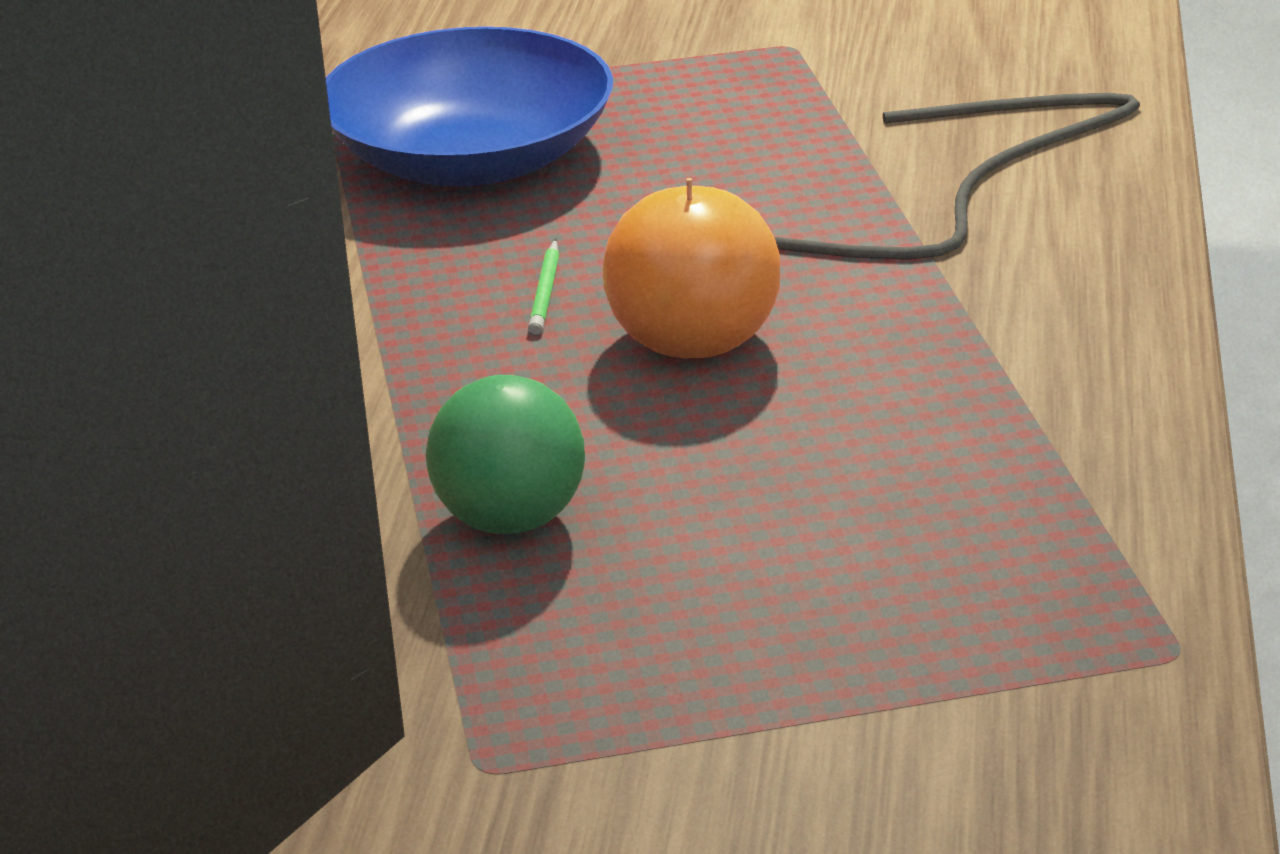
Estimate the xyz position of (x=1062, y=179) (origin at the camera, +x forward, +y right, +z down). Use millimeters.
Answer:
(1248, 223, -131)

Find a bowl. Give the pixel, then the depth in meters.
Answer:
(467, 103), 1.333 meters

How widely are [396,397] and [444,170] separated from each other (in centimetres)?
17.4

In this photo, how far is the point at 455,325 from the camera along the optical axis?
1145mm

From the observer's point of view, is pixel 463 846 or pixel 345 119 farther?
pixel 345 119

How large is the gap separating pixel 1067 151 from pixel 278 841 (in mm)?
714

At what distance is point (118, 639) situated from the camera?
62.1 centimetres

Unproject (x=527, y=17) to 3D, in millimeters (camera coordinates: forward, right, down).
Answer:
(1449, -69, -251)

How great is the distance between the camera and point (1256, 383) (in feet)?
8.90

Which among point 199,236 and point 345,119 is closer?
point 199,236

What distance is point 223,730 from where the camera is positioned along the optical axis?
0.67 metres

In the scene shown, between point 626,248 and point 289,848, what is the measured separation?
34.9 cm

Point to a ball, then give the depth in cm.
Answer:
[505, 454], 95.6 cm

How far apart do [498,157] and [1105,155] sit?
32.8 cm

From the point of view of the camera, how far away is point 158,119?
57.6 centimetres

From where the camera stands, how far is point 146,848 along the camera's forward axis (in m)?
0.66

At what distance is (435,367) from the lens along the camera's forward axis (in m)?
1.11

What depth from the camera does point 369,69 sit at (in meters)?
1.32

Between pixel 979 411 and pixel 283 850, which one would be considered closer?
pixel 283 850
